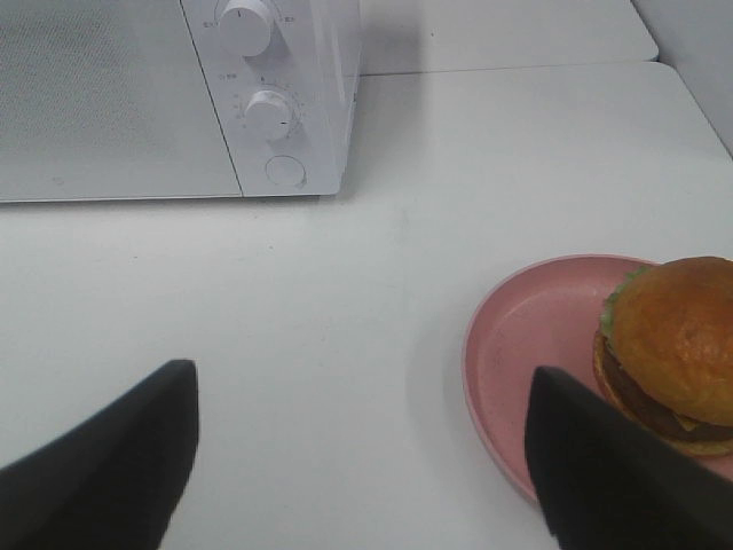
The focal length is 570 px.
<question>Which one, the burger seen at [662, 344] or the pink plate seen at [538, 320], is farther from the gripper's fingertips?
1: the pink plate
2: the burger</question>
<answer>1</answer>
<question>If the robot picked up the microwave seen at [133, 97], would it need to carry it left or right to reach the pink plate seen at [538, 320]?
1: left
2: right</question>
<answer>2</answer>
<question>As seen in the frame, should the microwave seen at [133, 97] be carried up or down to reach the burger seen at [662, 344]?
1: down
2: up</question>
<answer>1</answer>
